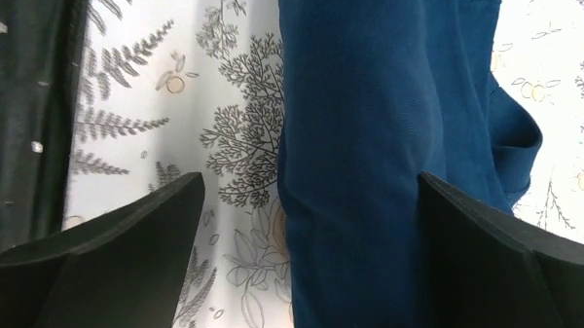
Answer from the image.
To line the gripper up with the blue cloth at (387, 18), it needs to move 23 millimetres to the right.
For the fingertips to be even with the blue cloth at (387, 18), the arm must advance 15 millimetres.
